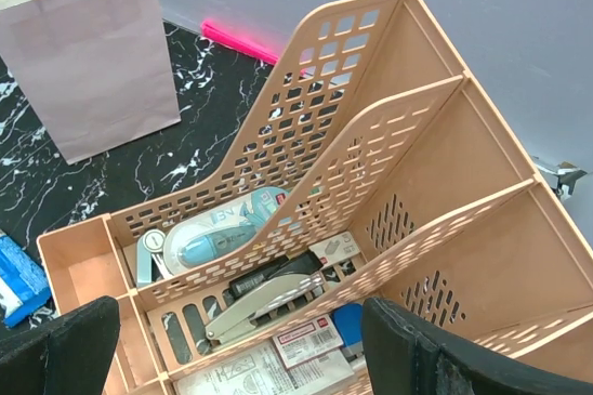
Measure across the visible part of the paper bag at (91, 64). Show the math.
Actual size: about 15.0 cm
Opposite edges: (16, 79), (167, 51)
Size in pixels = sqrt((167 - 16)^2 + (79 - 51)^2) = 154 px
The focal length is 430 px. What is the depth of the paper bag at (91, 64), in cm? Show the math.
Depth = focal length * actual size / size in pixels = 430 * 15.0 / 154 = 41.9 cm
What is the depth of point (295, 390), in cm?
43.5
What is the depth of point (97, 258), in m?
0.47
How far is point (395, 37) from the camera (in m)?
0.32
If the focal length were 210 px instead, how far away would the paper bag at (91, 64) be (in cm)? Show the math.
Depth = focal length * actual size / size in pixels = 210 * 15.0 / 154 = 20.5 cm
